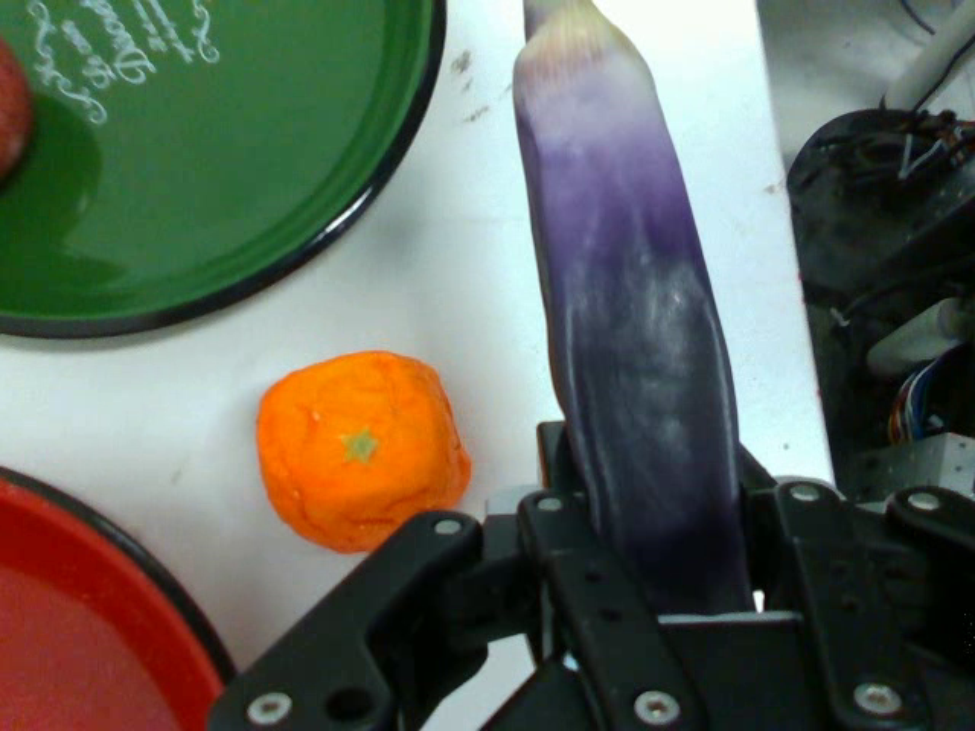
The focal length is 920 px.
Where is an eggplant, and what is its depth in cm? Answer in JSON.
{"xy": [631, 383], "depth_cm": 16.0}
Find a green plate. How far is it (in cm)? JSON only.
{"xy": [229, 183], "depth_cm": 31.2}
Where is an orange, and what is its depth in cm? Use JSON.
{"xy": [361, 450], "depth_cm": 24.9}
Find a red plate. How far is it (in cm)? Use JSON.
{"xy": [90, 625], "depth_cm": 28.0}
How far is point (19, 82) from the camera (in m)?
0.294
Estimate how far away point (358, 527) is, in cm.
25.1
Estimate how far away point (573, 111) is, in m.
0.169
